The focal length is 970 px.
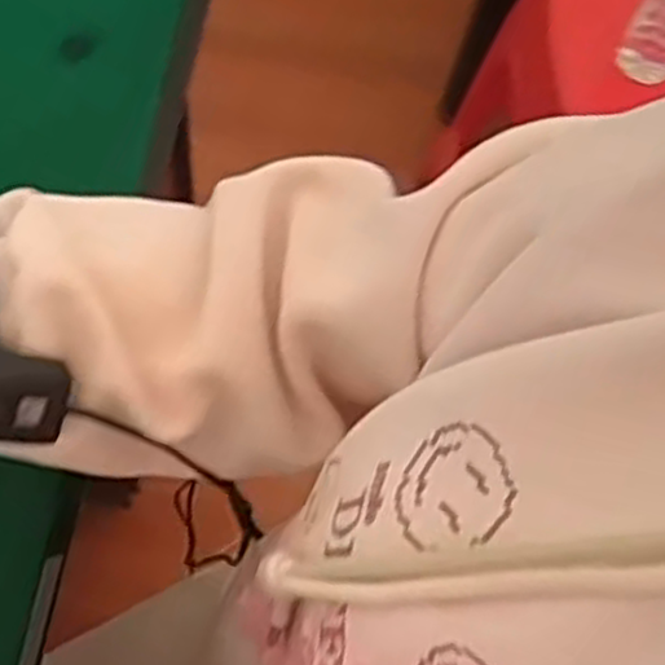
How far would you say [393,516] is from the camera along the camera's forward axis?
30.0 centimetres

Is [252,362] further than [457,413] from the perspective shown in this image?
Yes

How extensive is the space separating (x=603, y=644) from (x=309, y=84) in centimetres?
131.7

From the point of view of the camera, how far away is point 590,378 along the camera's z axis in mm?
269

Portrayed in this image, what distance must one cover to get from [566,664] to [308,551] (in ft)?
0.359

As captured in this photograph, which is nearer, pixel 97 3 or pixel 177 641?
pixel 177 641

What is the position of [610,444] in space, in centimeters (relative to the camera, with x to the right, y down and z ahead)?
(7.4, 3.0, 26.3)

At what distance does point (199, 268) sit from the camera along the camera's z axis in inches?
15.85

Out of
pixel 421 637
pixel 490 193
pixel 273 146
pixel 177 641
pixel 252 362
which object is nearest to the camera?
pixel 421 637

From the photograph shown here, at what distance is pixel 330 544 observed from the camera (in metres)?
0.317

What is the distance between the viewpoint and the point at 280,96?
4.692 feet

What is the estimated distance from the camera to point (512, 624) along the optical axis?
0.828 ft

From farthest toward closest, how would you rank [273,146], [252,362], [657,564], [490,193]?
[273,146] > [252,362] > [490,193] > [657,564]

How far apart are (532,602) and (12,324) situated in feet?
0.727

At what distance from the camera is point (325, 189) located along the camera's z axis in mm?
411

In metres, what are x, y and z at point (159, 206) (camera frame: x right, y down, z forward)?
(-0.077, -0.057, 0.430)

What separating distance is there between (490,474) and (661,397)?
56 mm

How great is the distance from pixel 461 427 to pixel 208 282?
0.481 ft

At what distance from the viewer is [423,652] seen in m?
0.271

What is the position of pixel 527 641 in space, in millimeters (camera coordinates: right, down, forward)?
(49, 78, 250)

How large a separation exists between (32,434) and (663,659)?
23.1cm

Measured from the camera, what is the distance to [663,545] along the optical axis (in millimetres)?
226
